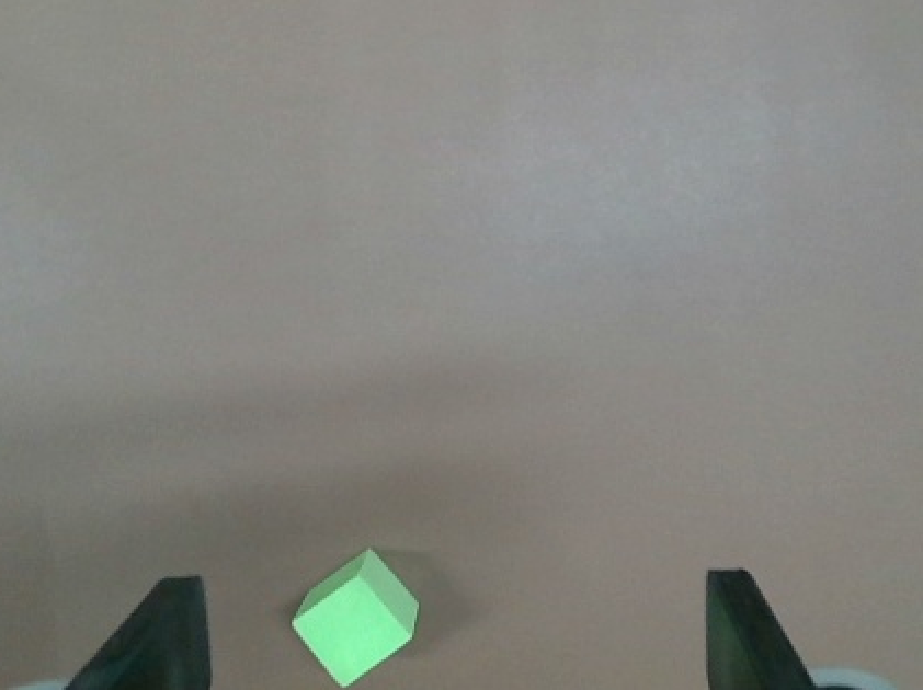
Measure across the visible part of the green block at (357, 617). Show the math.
Actual span ≈ 8.0 cm
Edge pixels: (312, 654), (403, 581)
Span in pixels = √((403 - 312)² + (654 - 581)²) = 117 px
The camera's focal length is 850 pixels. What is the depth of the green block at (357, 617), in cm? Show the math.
Depth = focal length × actual span / span in pixels = 850 × 8.0 / 117 = 58.1 cm
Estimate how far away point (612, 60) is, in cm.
64.3
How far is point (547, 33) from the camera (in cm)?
64.2
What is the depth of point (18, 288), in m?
0.64
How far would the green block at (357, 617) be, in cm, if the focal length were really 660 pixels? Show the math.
Depth = focal length × actual span / span in pixels = 660 × 8.0 / 117 = 45.1 cm
